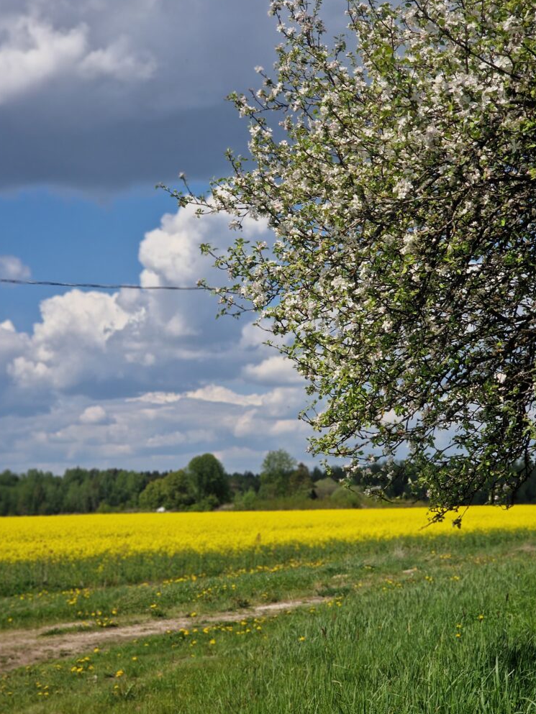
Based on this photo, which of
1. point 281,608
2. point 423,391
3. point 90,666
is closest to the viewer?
point 423,391

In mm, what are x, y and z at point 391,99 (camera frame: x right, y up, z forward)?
(1072, 2232, 12112)

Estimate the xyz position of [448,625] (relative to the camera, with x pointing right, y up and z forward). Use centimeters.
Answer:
(259, -385, 2001)

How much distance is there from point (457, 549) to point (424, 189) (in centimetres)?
4534

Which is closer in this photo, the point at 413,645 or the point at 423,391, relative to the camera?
the point at 423,391

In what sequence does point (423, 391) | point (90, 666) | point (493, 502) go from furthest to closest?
point (90, 666) → point (493, 502) → point (423, 391)

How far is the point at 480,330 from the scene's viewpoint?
13181 millimetres

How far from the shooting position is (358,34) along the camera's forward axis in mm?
17098

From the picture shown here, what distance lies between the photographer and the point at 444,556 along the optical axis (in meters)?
51.4

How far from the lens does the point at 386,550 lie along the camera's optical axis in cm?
5840

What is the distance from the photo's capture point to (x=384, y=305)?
12798 mm

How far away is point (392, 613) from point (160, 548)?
37415 millimetres

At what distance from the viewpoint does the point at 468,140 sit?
36.6 ft

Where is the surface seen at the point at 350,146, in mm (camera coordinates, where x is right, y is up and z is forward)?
(758, 1931, 12807)

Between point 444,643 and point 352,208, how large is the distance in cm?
720

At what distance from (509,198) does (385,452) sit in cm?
374

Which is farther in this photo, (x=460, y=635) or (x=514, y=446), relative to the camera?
(x=460, y=635)

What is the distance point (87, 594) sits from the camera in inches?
1686

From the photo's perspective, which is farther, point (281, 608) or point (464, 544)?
point (464, 544)

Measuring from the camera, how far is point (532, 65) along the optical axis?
10.9 meters

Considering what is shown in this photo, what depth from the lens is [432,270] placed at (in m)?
12.1

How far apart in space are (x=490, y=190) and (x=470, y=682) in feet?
16.8

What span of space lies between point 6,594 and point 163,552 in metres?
12.0
